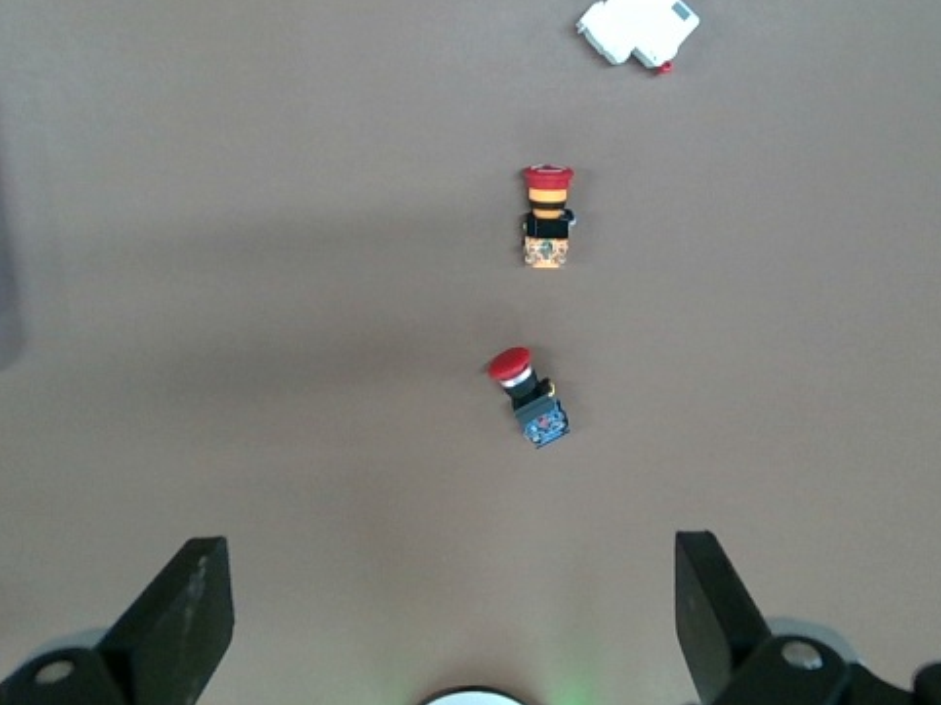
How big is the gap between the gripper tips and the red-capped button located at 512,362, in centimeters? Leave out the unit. 44.6
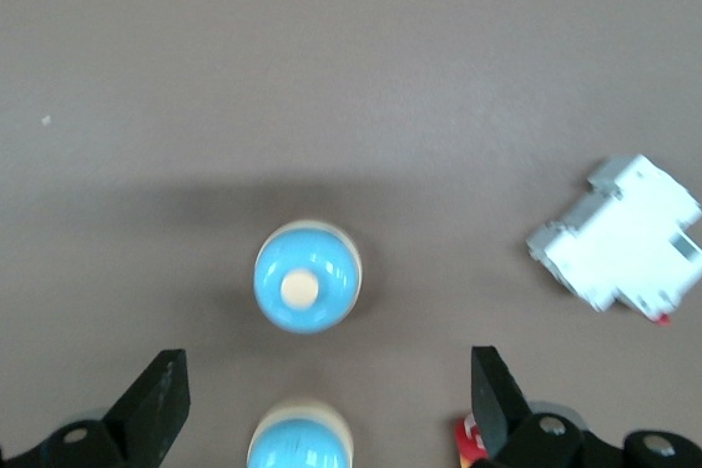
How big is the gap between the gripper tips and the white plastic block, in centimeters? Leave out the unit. 16.7
